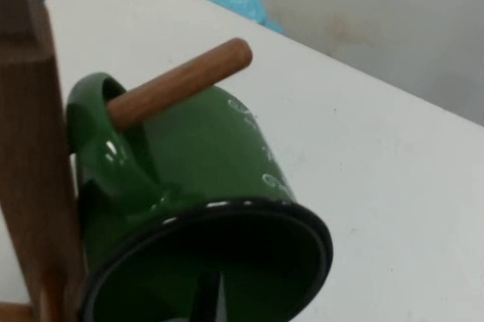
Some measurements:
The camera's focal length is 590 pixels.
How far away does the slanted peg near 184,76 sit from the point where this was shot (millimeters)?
169
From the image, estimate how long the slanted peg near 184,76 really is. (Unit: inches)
1.8
